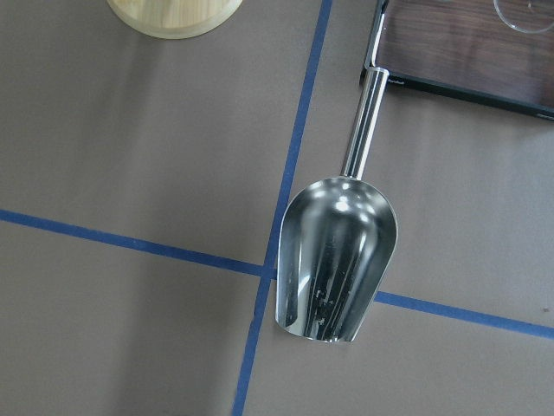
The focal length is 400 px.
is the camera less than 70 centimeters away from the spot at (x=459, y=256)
Yes.
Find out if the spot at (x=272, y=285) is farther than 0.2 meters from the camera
Yes.
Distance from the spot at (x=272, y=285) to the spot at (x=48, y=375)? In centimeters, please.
22 centimeters.
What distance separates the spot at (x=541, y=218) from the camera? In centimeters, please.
38 centimeters.
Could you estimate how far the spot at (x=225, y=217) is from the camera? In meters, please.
0.38 meters.
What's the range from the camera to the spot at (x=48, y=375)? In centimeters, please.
36 centimeters.
